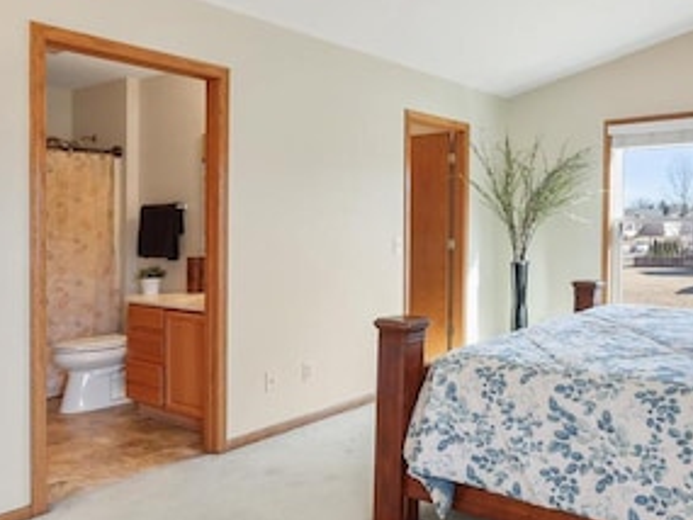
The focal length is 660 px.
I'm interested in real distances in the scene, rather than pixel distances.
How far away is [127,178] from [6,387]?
106 inches

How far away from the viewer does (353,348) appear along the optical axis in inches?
181

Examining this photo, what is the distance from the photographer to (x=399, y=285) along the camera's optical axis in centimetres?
492

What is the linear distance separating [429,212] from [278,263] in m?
1.98

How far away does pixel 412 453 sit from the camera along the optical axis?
2606 millimetres

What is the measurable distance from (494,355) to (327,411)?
6.81ft

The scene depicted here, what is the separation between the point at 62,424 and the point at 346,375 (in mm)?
1736

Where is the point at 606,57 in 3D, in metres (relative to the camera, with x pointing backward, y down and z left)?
(-4.99, -1.64, -2.10)

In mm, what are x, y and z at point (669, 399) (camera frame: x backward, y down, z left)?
(-1981, 452, -1041)

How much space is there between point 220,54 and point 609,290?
350cm

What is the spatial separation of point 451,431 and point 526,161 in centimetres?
367

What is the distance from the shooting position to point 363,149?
15.0 ft

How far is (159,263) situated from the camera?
216 inches

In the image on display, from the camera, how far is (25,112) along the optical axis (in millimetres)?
3062

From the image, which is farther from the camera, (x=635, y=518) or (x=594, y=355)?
(x=594, y=355)

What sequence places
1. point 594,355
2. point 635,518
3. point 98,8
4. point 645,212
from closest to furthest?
point 635,518 → point 594,355 → point 98,8 → point 645,212

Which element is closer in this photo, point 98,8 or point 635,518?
point 635,518

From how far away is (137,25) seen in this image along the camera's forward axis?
337cm

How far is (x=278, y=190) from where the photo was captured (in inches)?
159

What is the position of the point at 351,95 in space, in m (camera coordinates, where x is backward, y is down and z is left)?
(-4.45, -1.09, -0.07)

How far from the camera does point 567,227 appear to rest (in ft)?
17.7

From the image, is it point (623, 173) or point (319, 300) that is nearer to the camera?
point (319, 300)

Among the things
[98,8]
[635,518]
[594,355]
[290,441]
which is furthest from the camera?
[290,441]
